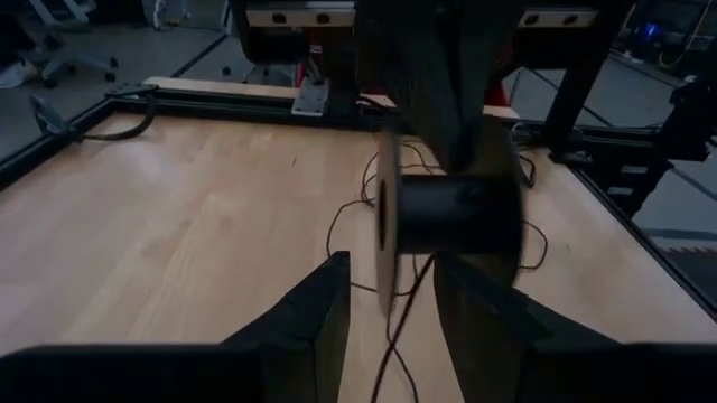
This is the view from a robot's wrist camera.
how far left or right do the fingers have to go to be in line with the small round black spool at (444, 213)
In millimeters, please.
Right: 17 mm.

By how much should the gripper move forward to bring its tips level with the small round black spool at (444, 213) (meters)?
~0.013 m.

